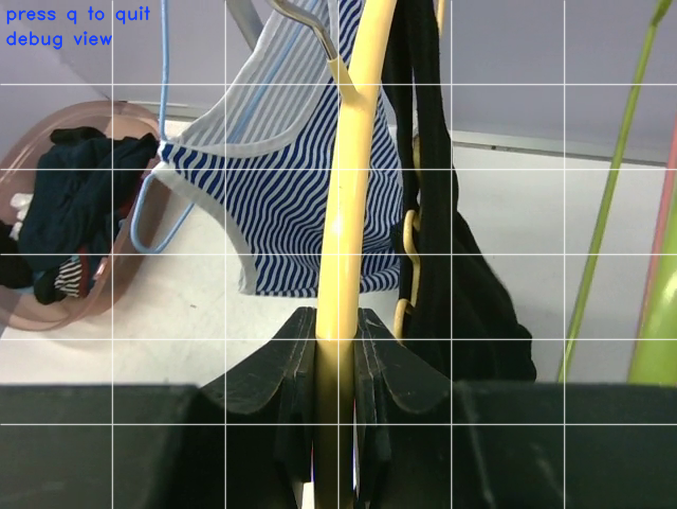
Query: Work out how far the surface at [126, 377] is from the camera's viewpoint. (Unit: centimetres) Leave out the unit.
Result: 68.4
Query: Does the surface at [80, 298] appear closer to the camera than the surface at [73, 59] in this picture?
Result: yes
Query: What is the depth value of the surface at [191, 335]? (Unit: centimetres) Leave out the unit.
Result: 67.8
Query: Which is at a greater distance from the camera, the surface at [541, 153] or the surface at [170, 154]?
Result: surface at [541, 153]
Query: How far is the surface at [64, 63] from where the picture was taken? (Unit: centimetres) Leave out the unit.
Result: 85.5
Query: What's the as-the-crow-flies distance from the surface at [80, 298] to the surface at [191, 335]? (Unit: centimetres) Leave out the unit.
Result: 21.2
